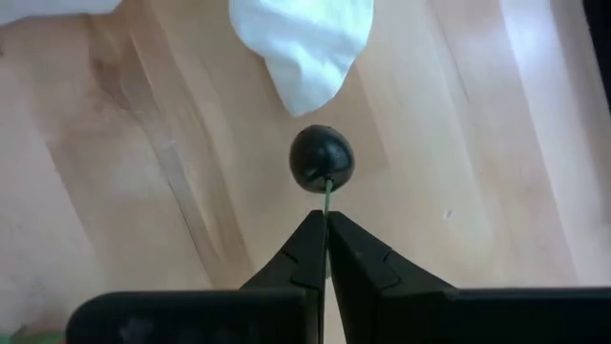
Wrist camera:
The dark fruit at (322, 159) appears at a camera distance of 116 mm.
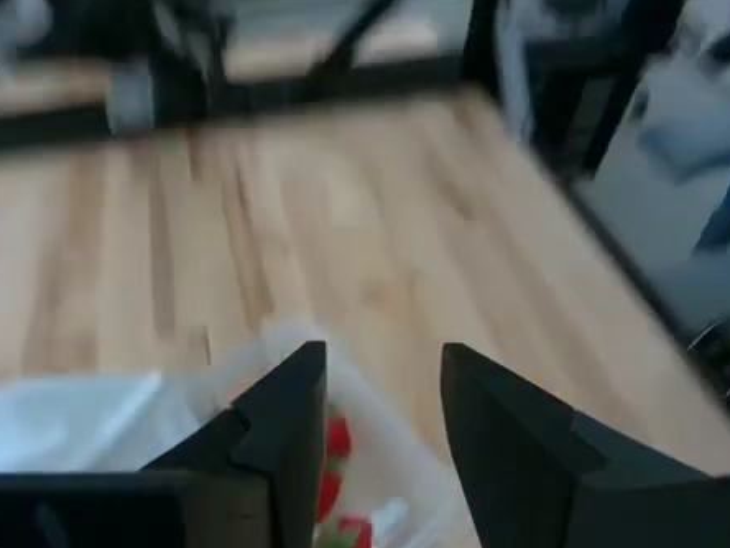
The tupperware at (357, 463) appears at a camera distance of 362 mm.
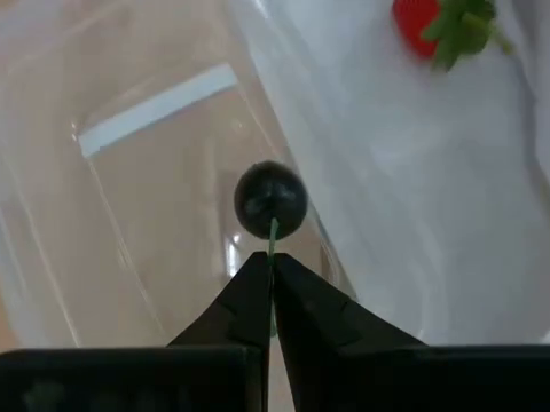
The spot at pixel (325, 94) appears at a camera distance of 167 mm.
